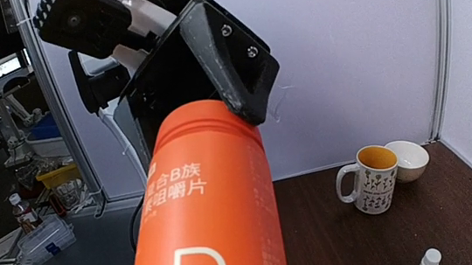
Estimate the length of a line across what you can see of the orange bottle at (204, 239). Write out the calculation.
Real span ~ 4.6 cm
Opposite edges: (139, 239), (281, 239)
Span in pixels = 281 - 139 = 142 px
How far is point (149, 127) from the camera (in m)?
0.178
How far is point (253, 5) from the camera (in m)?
0.565
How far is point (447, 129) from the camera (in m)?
0.665
